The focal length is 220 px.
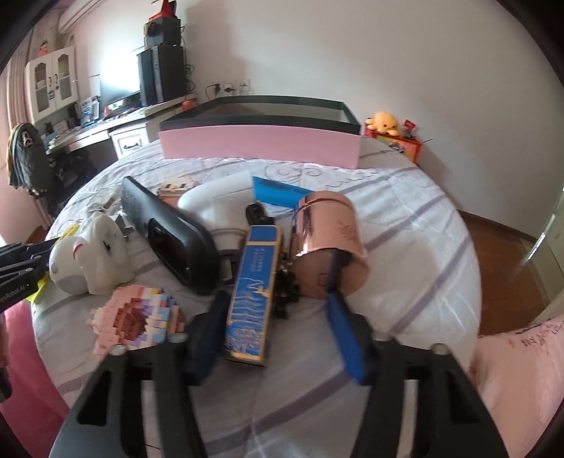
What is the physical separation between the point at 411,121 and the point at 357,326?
58.94 inches

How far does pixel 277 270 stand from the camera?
0.110m

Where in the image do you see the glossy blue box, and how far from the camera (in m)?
[254, 282], 0.101 m

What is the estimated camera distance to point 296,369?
0.092m

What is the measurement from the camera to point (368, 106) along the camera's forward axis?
1.062 m

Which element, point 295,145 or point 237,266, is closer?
point 237,266

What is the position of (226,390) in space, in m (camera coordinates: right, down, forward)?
(-0.024, 0.071, 0.083)

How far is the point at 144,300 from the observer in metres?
0.097

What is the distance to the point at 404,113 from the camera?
1022 mm

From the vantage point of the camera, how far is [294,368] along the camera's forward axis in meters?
0.092

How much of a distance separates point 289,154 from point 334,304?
0.697ft

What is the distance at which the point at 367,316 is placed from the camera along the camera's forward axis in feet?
0.368

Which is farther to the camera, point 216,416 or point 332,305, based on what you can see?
point 332,305

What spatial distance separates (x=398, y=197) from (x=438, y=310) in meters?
0.136

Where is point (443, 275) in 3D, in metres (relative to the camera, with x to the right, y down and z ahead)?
(0.128, 0.026, 0.130)

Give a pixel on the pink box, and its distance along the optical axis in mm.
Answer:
[261, 148], 260 mm

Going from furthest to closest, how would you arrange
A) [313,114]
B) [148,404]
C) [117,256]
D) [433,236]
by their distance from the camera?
1. [313,114]
2. [433,236]
3. [117,256]
4. [148,404]

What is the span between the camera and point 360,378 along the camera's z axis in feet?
0.203

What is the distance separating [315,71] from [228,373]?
1.401 meters

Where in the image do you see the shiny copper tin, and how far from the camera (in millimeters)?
(331, 246), 99 millimeters
